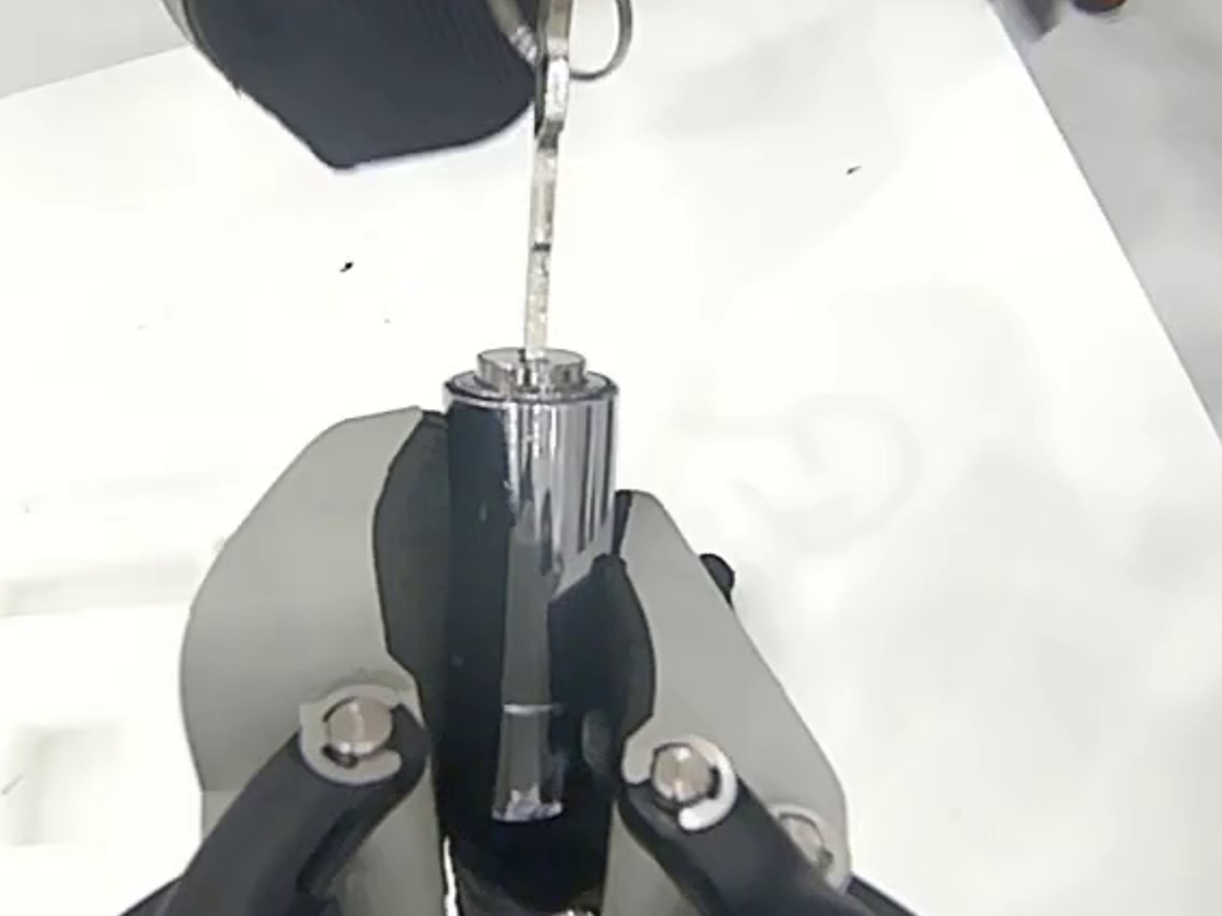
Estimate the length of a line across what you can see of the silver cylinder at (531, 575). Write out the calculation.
Real size ≈ 4.8 cm
Edge pixels: (531, 354), (531, 822)
Size in the image = 822 − 354 = 468 px
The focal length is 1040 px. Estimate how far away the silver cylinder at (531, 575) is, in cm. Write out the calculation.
Depth = focal length × real size ÷ size in the image = 1040 × 4.8 ÷ 468 = 10.7 cm
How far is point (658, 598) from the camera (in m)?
0.10
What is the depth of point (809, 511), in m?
0.44
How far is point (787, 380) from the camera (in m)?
0.47
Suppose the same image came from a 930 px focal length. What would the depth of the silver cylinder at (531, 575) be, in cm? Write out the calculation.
Depth = focal length × real size ÷ size in the image = 930 × 4.8 ÷ 468 = 9.5 cm
